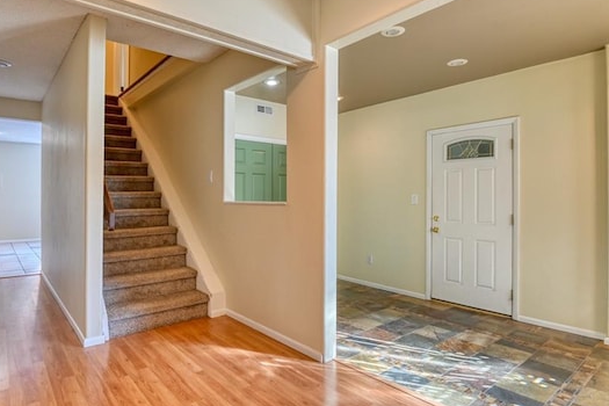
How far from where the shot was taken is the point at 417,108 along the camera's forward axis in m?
4.54

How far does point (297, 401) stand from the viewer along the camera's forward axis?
7.07 feet

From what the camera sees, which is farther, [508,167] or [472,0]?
[508,167]

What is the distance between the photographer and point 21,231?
336 inches

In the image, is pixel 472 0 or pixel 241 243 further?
pixel 241 243

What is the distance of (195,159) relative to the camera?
401cm

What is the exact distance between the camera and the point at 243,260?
11.4 ft

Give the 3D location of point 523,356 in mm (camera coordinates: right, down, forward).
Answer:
(1684, 1184, 2941)

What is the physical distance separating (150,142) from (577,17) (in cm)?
472

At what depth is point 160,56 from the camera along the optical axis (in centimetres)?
452

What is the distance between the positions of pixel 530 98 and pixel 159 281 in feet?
13.2

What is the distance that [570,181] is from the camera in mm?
3450

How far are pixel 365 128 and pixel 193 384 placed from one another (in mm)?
3874

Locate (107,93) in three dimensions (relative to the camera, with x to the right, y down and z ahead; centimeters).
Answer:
(-369, -205, 652)

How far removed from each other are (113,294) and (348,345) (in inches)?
83.3

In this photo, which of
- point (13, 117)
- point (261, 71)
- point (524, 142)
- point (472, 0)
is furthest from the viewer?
point (13, 117)

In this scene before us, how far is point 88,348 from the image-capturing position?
2699 millimetres

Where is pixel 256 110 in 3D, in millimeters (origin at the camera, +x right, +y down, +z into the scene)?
(-690, -1325, 5137)

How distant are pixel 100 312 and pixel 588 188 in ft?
14.0

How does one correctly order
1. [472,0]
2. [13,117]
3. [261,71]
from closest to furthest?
[472,0], [261,71], [13,117]

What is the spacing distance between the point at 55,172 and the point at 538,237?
16.5ft

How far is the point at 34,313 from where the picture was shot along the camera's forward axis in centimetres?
343

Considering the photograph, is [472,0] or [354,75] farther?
[354,75]
